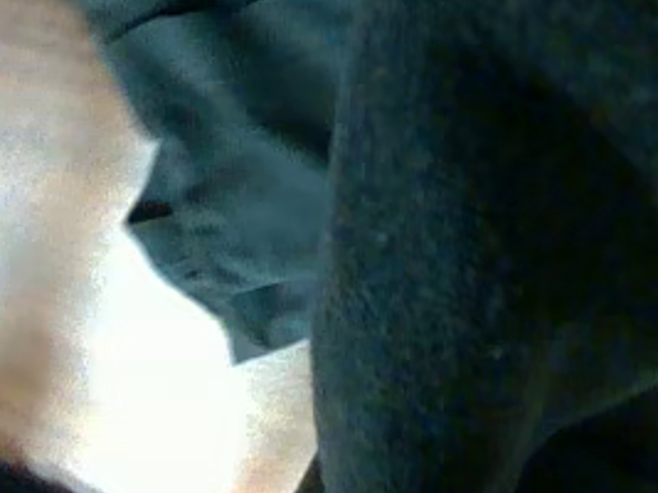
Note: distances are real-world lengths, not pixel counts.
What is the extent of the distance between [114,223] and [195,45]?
0.149 meters

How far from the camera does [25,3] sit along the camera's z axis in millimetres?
349

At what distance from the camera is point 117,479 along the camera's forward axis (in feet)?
1.711

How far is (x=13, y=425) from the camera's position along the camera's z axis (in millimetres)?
560

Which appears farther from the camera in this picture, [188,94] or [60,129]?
[60,129]

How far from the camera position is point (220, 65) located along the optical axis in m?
0.266

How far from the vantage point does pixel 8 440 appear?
578 mm

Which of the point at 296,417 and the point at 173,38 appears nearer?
the point at 173,38

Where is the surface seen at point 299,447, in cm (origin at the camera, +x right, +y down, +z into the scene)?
(-1.3, 9.7, 40.5)

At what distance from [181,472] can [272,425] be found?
0.097 meters

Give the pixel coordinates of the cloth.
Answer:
[651,151]

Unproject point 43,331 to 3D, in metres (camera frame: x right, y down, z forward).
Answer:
(-0.162, 0.047, 0.479)

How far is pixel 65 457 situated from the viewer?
0.545m

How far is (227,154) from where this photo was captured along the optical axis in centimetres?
28.3

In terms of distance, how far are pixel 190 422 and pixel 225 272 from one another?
0.531 ft

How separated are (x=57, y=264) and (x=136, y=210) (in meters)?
0.092

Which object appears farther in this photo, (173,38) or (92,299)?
(92,299)

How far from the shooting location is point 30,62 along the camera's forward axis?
14.44 inches
